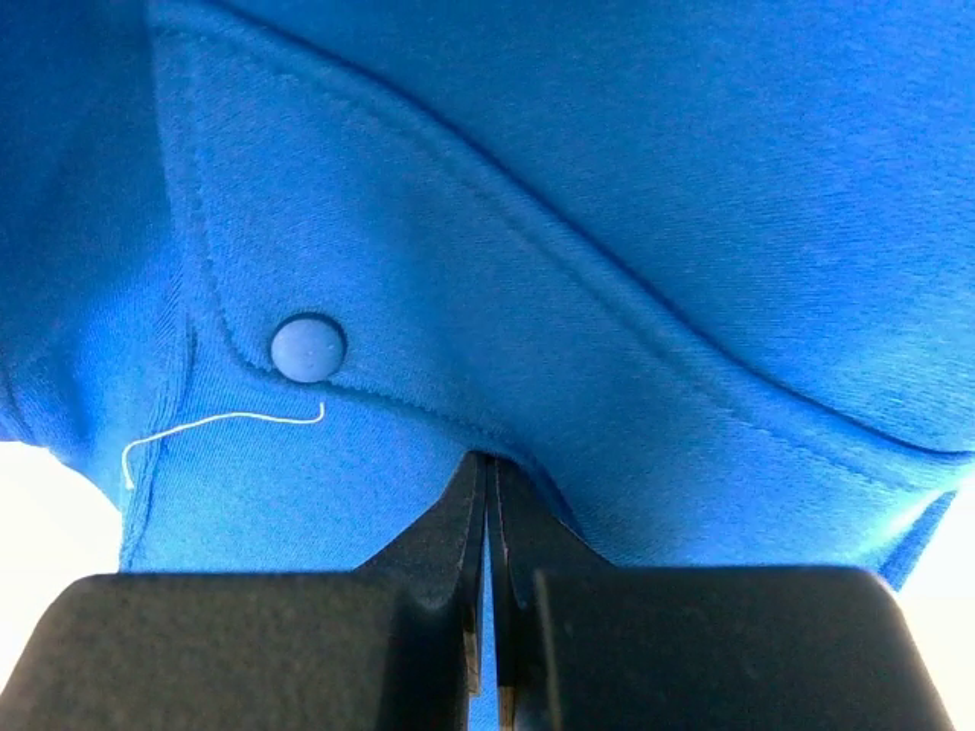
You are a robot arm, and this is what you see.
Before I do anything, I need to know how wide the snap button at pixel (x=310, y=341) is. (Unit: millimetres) That'd be about 17 mm.
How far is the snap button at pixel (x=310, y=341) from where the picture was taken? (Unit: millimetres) It's roughly 128 mm from the lens.
